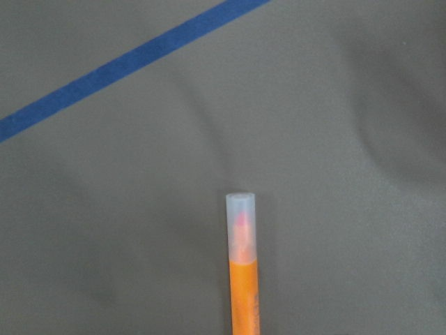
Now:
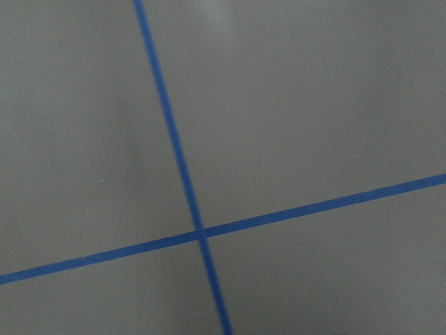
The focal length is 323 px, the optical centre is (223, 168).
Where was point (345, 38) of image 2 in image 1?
out of view
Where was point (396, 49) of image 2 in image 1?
out of view
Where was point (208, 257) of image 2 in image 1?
out of view
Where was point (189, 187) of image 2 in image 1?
out of view
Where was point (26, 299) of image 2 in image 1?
out of view
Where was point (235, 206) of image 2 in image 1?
out of view
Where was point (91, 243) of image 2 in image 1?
out of view
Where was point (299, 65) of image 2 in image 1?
out of view
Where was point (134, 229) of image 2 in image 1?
out of view
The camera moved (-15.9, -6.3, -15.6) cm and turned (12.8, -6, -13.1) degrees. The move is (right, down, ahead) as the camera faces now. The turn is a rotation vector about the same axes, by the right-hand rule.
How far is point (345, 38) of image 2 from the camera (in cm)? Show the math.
In image 1: out of view, so can't triangulate
Estimated depth ~ 35.3 cm
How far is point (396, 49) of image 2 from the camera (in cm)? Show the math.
In image 1: out of view, so can't triangulate
Estimated depth ~ 34.8 cm
